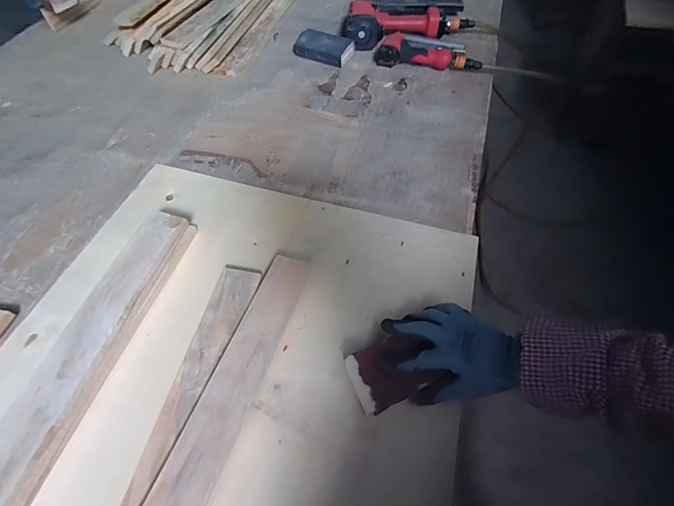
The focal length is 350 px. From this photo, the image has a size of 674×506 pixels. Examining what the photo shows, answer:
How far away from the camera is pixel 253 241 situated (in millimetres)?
585

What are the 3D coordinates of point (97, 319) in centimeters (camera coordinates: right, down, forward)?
(-30.7, 8.5, 45.2)

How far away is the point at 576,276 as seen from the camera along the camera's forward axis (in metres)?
1.506

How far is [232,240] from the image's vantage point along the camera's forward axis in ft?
1.922

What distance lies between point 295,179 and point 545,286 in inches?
43.80

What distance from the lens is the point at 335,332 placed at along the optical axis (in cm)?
49.8

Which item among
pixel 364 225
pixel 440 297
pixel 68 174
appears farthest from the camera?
pixel 68 174

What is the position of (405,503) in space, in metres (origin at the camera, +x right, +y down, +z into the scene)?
(0.077, 0.279, 0.392)

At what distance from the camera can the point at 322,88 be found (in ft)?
2.724

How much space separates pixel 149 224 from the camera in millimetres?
539

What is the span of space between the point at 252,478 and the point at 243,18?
1040 mm

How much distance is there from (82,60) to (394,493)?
3.842 feet

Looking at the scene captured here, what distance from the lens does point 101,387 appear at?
1.479 feet

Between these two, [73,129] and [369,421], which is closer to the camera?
[369,421]

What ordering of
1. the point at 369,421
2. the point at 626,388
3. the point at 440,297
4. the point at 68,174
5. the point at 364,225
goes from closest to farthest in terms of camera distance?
the point at 626,388, the point at 369,421, the point at 440,297, the point at 364,225, the point at 68,174

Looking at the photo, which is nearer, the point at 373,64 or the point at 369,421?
the point at 369,421

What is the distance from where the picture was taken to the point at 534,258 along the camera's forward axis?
1.363m

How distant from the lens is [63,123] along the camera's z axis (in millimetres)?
780

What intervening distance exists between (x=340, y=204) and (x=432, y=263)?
197 millimetres

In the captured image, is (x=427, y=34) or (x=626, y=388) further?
(x=427, y=34)

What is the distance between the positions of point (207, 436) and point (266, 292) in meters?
0.187

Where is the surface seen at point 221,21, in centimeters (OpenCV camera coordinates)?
(-29.4, -59.1, 90.0)

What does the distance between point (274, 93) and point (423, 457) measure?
0.778m
